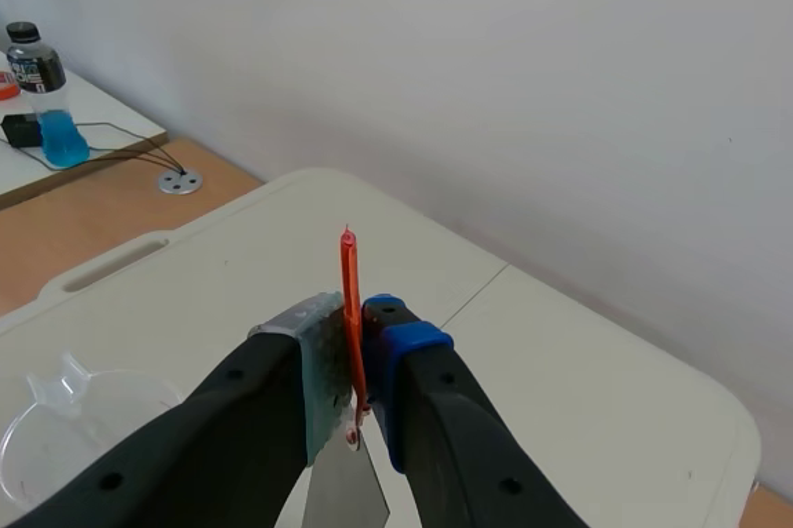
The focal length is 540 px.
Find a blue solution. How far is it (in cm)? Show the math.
Position in the image: (65, 149)
Endpoints: (42, 145), (77, 131)
Apparent span = √((77 - 42)² + (145 - 131)²) = 38 px
True span ≈ 6.0 cm
Depth = focal length × true span / apparent span = 540 × 6.0 / 38 = 85.3 cm
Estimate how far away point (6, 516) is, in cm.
33.8
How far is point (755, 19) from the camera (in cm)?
44.3
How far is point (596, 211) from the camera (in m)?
0.621
